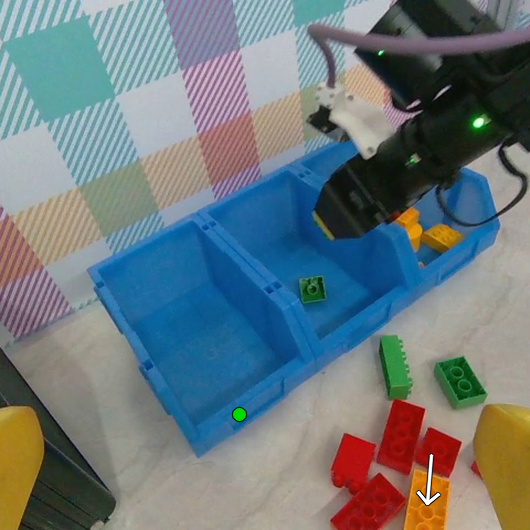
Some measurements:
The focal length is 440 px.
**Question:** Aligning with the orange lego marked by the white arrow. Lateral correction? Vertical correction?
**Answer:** Right by 6.0 in and down by 11.1 in.

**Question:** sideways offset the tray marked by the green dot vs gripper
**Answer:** Left by 0.6 in.

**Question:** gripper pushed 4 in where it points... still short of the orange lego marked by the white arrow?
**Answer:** Yes.

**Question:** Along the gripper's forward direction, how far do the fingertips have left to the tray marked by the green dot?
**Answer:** 10.1 in.

